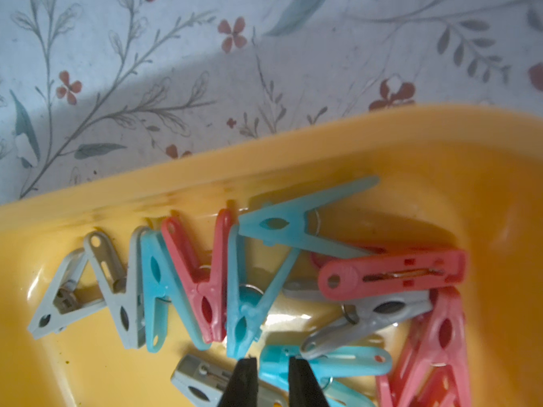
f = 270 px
- What translation, sideways and vertical only, points the jaws at the clothespins near (248,304)? A rough figure will do. Spell it out.
- one centimetre left, then zero centimetres up
- aim check on the teal clothespin near (340,360), tolerance 2 centimetres
Return a boolean.
- false
- Advance the TCP 4.4 centimetres along its approach direction: would it remain short of the teal clothespin near (340,360)? Return a boolean.
- false
- How far must the jaws travel forward to reach the level of the clothespins near (248,304)? A rough figure will do. Spell it out.
- three centimetres
